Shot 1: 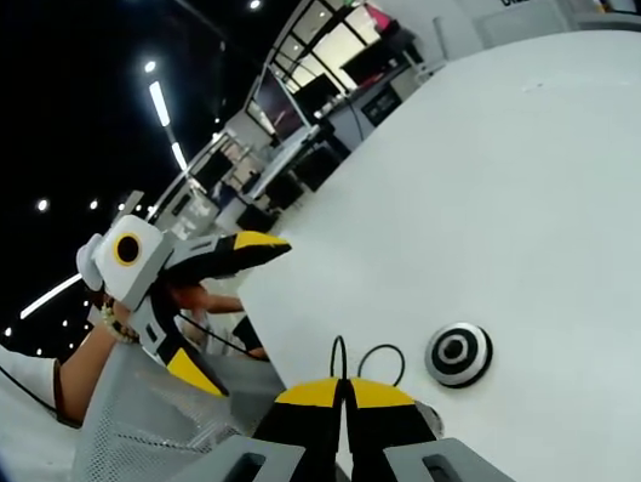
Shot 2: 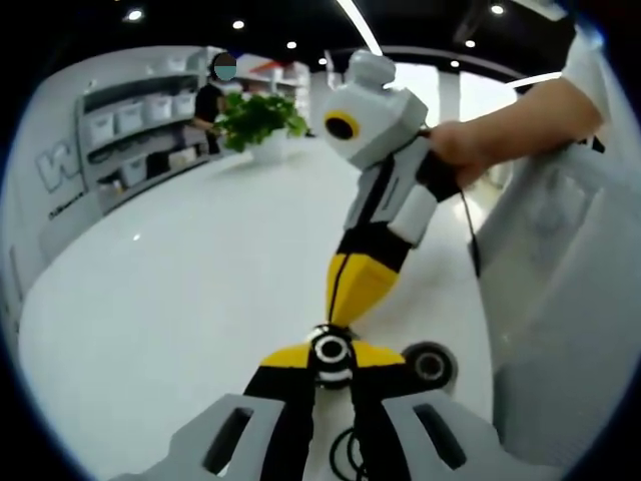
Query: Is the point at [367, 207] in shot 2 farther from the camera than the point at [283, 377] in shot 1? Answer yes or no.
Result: no
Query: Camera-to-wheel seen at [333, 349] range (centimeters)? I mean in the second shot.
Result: 12.0
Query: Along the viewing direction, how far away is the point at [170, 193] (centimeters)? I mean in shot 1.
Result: 424.3
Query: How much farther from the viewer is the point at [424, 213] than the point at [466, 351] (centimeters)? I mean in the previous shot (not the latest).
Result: 15.6
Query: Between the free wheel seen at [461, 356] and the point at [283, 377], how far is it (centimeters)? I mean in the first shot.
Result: 19.9
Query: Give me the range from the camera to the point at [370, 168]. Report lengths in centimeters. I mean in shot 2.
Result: 16.6
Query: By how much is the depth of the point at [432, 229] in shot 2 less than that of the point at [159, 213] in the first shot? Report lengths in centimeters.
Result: 393.3
